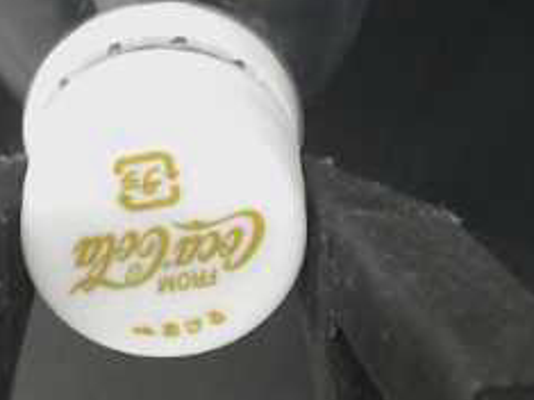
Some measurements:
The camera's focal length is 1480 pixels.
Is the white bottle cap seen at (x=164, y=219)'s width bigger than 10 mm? Yes.
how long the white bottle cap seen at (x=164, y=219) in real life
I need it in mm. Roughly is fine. 38
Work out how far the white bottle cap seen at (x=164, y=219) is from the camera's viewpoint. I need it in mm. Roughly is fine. 143
